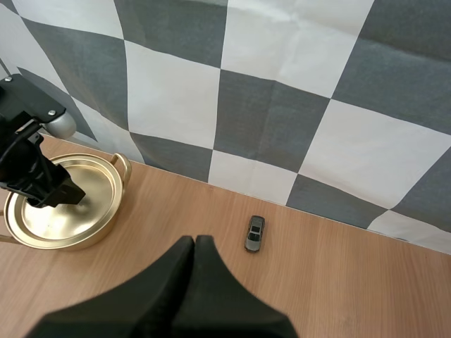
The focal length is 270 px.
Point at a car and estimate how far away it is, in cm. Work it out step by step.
Position in the image: (252, 243)
Endpoints: (251, 251), (258, 216)
Size in the image = √((258 − 251)² + (251 − 216)²) = 36 px
Actual size ≈ 6.2 cm
Depth = focal length × actual size / size in the image = 270 × 6.2 / 36 = 46.5 cm
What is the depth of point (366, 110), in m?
0.347
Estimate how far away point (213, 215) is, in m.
0.500
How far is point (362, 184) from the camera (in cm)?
43.1
